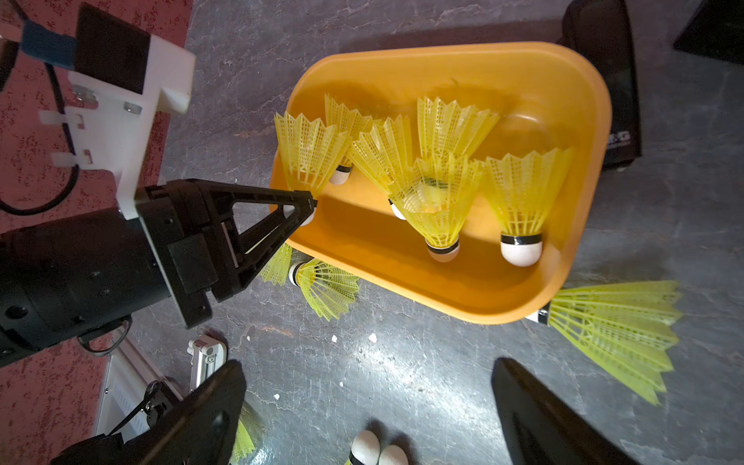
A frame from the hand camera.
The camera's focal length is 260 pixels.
required lateral move for the neon yellow shuttlecock at [523, 183]: Right
fingertip approach offset of the neon yellow shuttlecock at [523, 183]: 10 centimetres
Up or down in image to aim the gripper at the neon yellow shuttlecock at [523, 183]: Up
